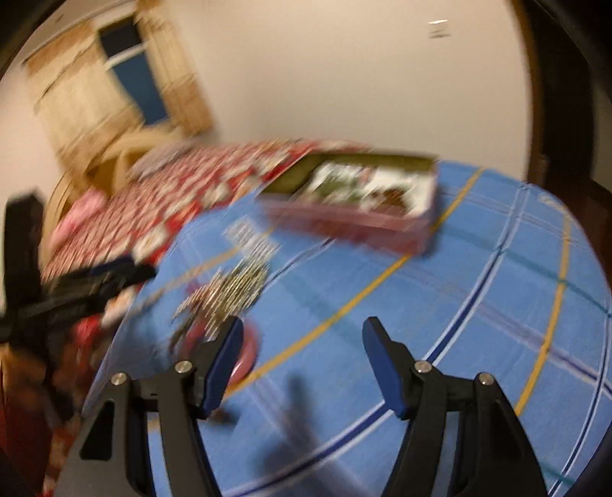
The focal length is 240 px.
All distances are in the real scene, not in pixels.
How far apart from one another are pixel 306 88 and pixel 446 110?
1006mm

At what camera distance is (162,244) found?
0.385 meters

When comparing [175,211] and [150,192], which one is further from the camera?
[150,192]

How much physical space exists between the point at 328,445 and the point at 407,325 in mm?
101

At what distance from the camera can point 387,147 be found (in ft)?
4.215

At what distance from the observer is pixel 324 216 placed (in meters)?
0.231

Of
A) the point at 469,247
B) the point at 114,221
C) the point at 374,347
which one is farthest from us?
the point at 114,221

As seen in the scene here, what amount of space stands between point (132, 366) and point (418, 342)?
0.262m

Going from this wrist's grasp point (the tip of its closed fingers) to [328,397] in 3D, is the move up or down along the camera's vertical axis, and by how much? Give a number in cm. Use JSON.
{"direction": "down", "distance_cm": 5.2}

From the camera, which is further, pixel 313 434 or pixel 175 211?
pixel 175 211

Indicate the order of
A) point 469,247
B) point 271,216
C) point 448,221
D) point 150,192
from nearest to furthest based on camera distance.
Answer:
point 469,247, point 448,221, point 271,216, point 150,192

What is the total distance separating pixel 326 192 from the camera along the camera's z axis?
323 millimetres

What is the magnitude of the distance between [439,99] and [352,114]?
613 mm

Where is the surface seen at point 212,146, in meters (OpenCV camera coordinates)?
(-0.883, -1.174, 2.075)

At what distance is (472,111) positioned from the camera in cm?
73.0

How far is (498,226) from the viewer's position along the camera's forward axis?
187 millimetres

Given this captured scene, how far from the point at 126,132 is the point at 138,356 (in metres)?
2.221

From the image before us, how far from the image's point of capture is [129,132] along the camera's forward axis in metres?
1.445

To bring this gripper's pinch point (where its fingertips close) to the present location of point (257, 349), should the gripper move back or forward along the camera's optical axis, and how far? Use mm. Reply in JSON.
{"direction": "forward", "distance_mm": 47}

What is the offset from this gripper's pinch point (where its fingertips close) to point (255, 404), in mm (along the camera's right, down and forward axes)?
(-31, 64, 11)

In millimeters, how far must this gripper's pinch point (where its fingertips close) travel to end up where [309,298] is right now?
74

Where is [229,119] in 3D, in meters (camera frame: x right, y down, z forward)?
(-0.715, -1.461, 2.032)

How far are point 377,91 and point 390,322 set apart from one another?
4.671ft

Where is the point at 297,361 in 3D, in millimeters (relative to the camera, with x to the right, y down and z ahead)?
(-1, 73, 161)

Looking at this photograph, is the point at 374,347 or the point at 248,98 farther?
the point at 248,98

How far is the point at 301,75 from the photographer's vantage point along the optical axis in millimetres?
1311

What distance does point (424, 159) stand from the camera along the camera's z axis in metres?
0.257
